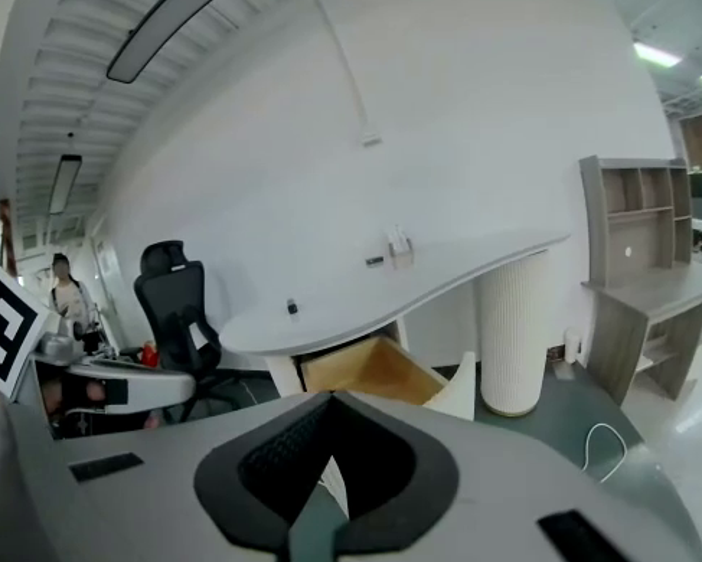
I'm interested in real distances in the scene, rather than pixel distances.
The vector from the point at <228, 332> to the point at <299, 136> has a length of 99.7cm.
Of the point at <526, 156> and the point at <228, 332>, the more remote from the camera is the point at <526, 156>.
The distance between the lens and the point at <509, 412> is 73.9cm.
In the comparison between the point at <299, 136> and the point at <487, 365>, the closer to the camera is the point at <487, 365>.
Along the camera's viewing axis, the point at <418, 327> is 111.2cm out.
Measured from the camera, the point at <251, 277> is 125.0cm away.
